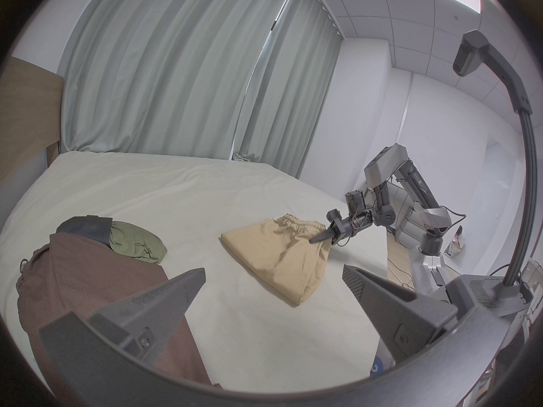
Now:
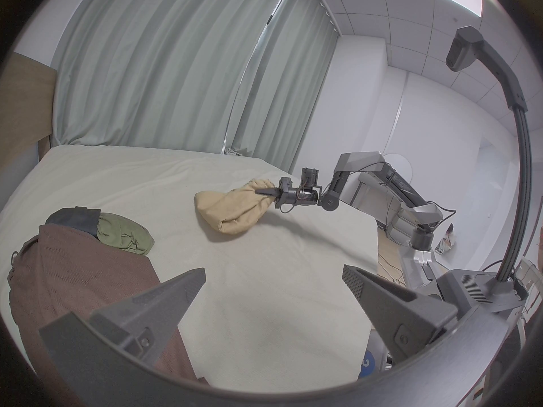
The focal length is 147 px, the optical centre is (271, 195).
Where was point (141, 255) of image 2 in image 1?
[155, 263]
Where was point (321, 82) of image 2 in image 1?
[326, 86]
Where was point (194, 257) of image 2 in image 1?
[207, 265]
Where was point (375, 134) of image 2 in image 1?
[382, 137]
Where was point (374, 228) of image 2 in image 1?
[384, 233]
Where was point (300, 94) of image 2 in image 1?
[306, 98]
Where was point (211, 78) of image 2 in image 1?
[218, 85]
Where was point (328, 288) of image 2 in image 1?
[338, 295]
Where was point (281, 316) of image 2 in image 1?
[293, 324]
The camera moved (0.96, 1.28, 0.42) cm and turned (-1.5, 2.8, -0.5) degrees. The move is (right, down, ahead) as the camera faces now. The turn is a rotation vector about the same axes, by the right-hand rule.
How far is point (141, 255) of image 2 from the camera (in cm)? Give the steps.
In image 1: (155, 263)
Lens distortion: too large to triangulate
Depth ≈ 21.8 cm
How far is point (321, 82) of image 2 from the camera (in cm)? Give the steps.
In image 1: (326, 86)
Lens distortion: too large to triangulate
Depth ≈ 186.9 cm
